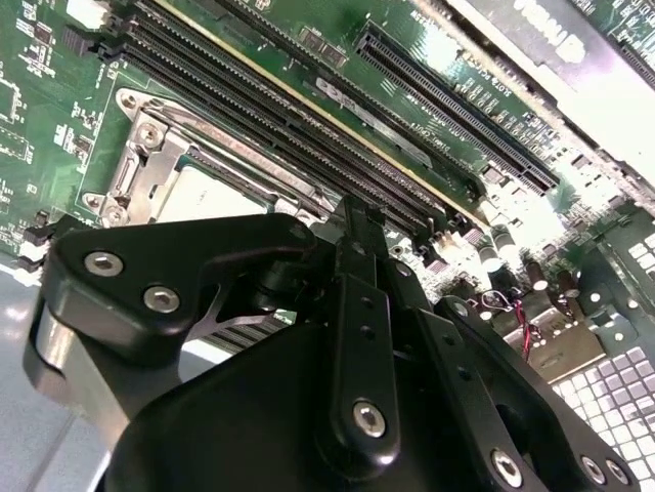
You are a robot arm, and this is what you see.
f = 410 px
closer: the surface at [127, 133] or the surface at [79, 301]: the surface at [79, 301]
the surface at [103, 214] camera depth: 179 mm
camera-nearest of the surface at [548, 38] and the surface at [252, 110]: the surface at [548, 38]
the surface at [309, 177] depth estimate: 167 mm
the surface at [268, 258] distance from viewpoint: 102 mm
real distance the surface at [309, 177] to the surface at [79, 301]: 113 mm
